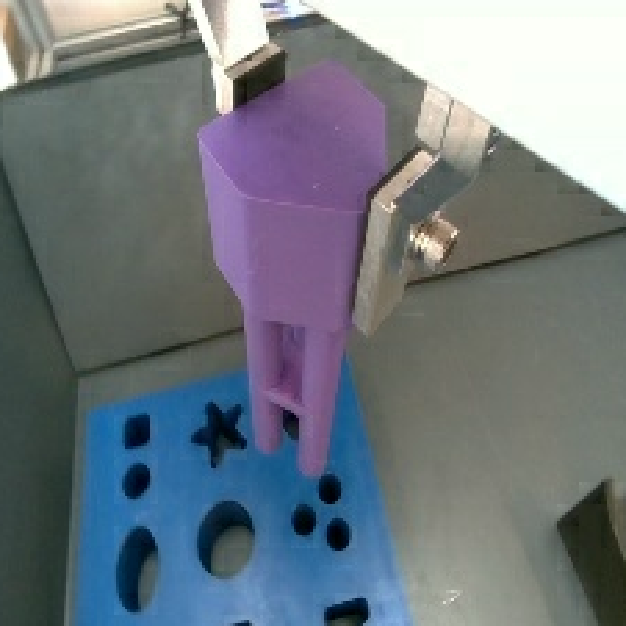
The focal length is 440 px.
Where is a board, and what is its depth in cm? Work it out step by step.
Location: (142, 516)
Endpoints: (76, 522), (386, 522)
Span in the image = 386 - 76 = 310 px
Real span ≈ 23.7 cm
Distance from the camera = focal length * real span / span in the image = 440 * 23.7 / 310 = 33.6 cm
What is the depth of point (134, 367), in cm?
45.2
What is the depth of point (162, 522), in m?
0.33
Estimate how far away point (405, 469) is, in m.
0.39
